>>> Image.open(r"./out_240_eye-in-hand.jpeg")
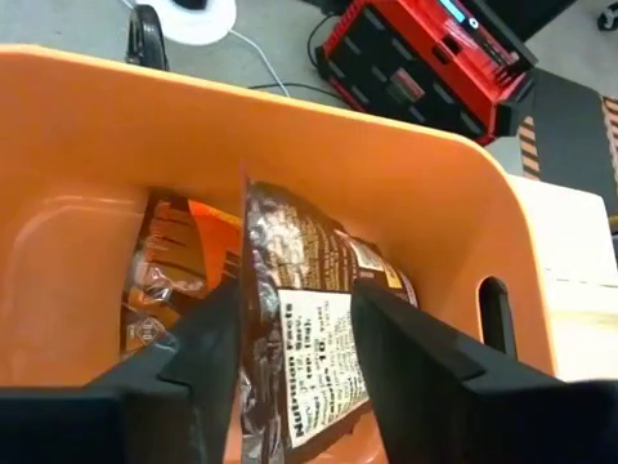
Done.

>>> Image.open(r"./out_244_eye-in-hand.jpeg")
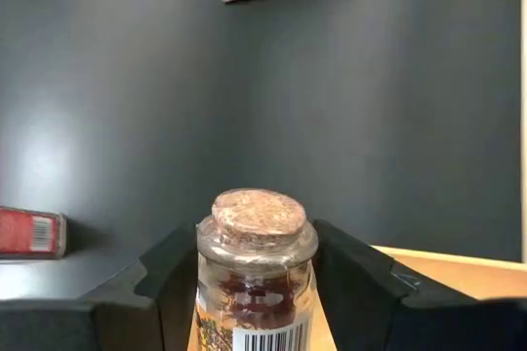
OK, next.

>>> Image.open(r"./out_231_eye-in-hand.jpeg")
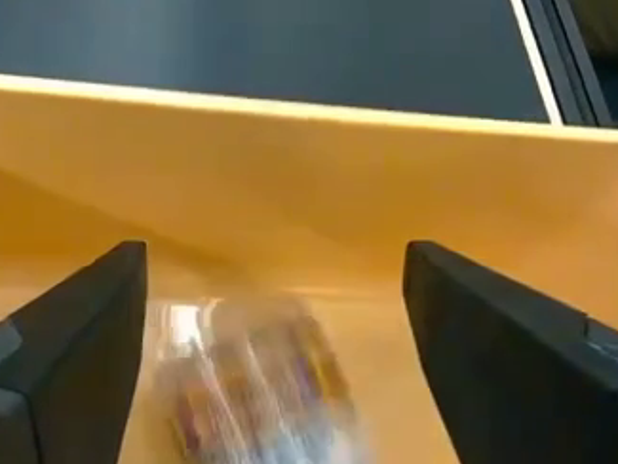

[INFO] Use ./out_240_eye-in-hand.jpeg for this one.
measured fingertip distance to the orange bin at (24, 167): 115 millimetres.
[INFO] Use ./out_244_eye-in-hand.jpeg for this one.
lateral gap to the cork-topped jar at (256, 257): Left by 2 millimetres.
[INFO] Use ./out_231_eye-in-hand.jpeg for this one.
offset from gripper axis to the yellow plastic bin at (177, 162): Left by 19 millimetres, up by 11 millimetres.
